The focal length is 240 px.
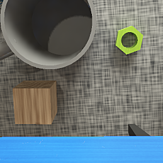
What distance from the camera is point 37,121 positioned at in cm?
24.3

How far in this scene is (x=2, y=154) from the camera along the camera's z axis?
83 mm

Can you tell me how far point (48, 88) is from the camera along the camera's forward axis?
235 millimetres

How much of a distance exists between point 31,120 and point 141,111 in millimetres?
124

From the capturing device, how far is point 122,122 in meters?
0.28

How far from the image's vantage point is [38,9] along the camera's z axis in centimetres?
25.1

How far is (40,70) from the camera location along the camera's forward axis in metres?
0.27

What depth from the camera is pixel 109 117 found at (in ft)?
0.91

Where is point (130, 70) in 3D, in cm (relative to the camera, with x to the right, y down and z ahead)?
(5.4, -1.3, 26.3)

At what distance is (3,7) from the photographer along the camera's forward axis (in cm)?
17.7

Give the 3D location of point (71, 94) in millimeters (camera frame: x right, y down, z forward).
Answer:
(-12, 15, 273)
